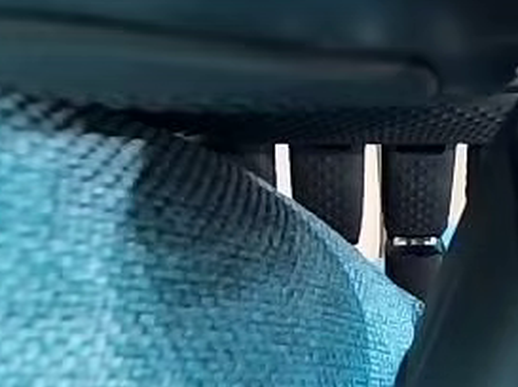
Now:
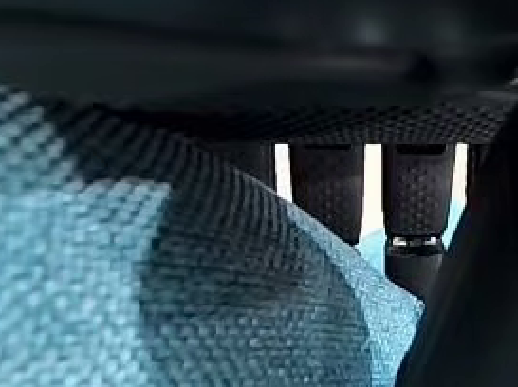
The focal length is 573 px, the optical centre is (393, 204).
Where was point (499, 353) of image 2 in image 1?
on the gripper
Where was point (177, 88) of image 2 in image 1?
on the gripper
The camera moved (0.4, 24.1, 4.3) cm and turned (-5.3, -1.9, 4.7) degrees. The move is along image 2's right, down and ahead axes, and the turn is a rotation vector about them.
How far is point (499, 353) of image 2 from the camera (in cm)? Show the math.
In image 1: it moves with the camera, so can't triangulate
Depth: about 6.9 cm
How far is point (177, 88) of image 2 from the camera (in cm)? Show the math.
In image 1: it moves with the camera, so can't triangulate
Depth: about 6.5 cm
